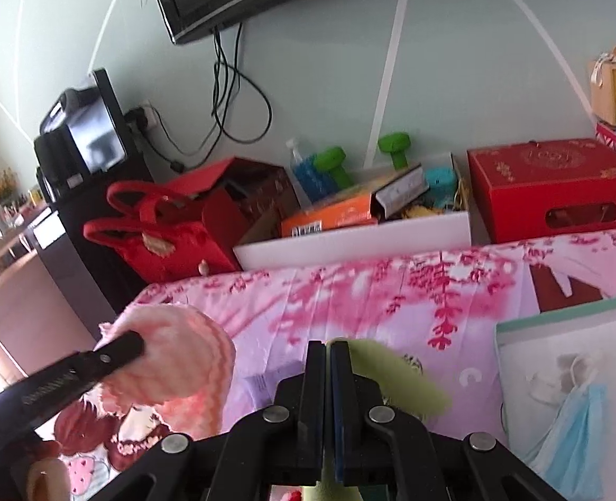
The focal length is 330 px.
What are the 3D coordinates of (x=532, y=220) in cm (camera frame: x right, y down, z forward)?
(34.4, -5.0, 41.3)

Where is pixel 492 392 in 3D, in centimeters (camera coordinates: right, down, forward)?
(15.3, 11.8, 22.1)

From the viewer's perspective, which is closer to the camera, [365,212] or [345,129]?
[365,212]

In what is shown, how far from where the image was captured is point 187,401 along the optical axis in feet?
0.651

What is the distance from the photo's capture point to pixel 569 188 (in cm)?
37.7

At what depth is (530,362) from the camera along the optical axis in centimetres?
22.4

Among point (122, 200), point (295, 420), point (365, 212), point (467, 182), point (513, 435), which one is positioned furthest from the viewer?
point (122, 200)

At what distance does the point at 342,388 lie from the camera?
8.7 centimetres

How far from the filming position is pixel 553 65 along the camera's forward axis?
46.0 cm

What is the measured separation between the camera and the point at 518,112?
0.551 meters

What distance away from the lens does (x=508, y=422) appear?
0.188 m

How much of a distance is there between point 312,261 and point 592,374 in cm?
42.6

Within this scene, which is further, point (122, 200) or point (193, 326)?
point (122, 200)

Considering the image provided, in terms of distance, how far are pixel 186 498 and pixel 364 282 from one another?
0.383 meters

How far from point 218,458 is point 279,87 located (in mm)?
770

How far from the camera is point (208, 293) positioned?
538 millimetres

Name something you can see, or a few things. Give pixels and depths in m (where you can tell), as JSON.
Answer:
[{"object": "teal-rimmed white tray", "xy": [598, 330], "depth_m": 0.207}, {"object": "blue face mask", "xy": [577, 436], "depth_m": 0.131}, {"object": "light green cloth", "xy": [397, 383]}]

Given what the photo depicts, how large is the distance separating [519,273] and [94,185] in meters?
0.847
